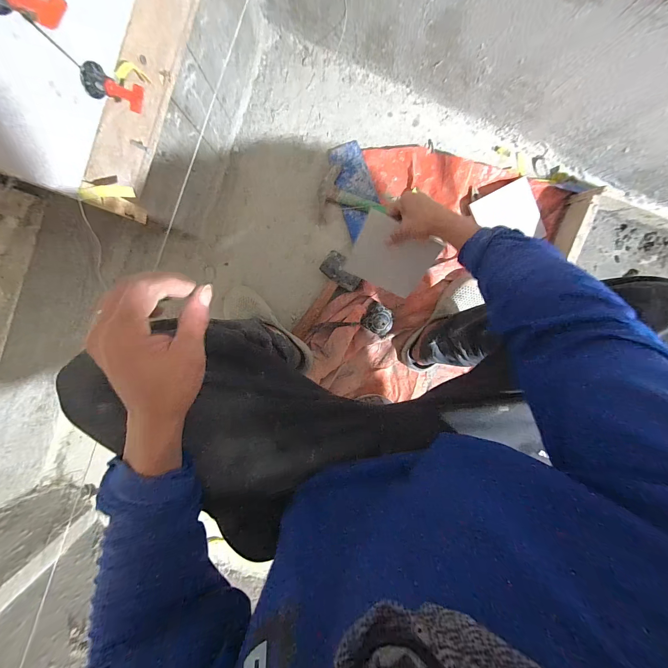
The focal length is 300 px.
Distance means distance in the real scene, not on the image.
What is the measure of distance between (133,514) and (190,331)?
0.181m

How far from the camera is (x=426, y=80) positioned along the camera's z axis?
0.645 m

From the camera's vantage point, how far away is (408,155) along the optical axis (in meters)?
0.715

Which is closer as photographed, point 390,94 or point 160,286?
point 160,286

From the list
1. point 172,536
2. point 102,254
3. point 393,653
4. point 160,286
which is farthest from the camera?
point 102,254

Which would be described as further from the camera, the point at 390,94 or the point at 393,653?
the point at 390,94

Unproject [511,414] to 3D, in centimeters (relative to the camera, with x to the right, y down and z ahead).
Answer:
(20.8, 9.4, 35.2)

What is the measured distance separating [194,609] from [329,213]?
0.729 metres

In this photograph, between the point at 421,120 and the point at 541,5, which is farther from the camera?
the point at 421,120

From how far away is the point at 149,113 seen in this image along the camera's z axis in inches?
16.37

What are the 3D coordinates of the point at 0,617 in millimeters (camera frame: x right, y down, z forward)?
(-643, 546, 580)

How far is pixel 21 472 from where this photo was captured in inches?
28.74

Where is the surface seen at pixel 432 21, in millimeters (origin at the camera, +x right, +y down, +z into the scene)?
(171, -542, 521)

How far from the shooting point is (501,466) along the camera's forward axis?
29.8cm

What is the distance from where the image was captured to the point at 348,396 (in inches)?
30.77

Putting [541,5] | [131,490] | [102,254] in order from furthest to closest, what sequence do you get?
[102,254]
[541,5]
[131,490]

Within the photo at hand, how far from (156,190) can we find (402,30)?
54.1cm

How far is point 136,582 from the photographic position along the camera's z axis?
0.270 meters

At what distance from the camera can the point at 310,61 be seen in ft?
2.271

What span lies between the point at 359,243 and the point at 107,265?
60.4 centimetres

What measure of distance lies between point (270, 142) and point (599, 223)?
0.802m

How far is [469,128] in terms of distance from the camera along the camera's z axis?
703 millimetres

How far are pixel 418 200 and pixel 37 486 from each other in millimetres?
1141
